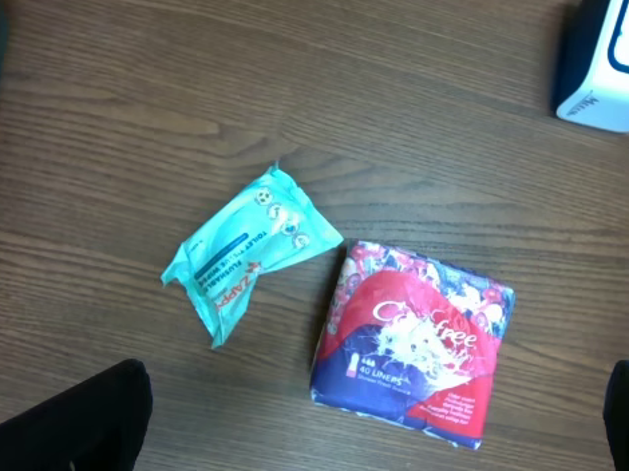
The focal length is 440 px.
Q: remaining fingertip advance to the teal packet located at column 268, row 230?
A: Approximately 8.8 in
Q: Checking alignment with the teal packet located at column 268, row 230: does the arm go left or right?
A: Left
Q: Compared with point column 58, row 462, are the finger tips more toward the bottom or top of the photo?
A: Top
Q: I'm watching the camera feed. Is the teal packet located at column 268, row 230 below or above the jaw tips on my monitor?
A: Above
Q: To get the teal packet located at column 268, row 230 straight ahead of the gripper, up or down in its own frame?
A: Down
